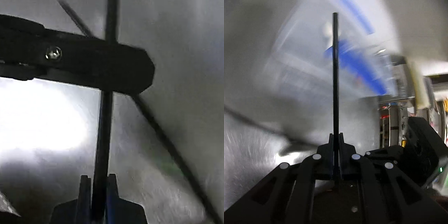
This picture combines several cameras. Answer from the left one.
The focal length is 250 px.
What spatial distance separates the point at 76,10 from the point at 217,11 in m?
0.175

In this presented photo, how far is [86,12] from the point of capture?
0.993 feet

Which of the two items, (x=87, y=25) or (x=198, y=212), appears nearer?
(x=198, y=212)

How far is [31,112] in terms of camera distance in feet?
0.972

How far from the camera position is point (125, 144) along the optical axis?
0.804 ft

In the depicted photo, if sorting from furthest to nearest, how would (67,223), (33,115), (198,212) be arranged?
(33,115) → (198,212) → (67,223)

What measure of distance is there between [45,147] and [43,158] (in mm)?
12

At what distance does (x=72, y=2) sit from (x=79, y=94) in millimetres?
135

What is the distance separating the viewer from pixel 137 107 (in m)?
0.249

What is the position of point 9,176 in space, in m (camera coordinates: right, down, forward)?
(-0.125, 0.079, 0.288)

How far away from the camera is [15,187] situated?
0.923ft

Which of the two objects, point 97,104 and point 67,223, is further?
point 97,104

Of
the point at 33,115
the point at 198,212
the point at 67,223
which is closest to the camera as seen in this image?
the point at 67,223

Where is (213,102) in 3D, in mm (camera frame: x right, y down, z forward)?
(94, -9, 222)

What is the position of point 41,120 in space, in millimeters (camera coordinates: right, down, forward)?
(-82, 10, 287)

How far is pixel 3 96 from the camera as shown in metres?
0.321

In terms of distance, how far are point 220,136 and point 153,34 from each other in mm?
125

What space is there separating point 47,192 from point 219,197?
0.584ft

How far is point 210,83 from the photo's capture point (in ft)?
0.746

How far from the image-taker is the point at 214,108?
221mm

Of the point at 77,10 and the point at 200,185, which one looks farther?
the point at 77,10

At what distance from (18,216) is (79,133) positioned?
0.416ft

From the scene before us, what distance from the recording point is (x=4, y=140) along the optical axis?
30.3 centimetres
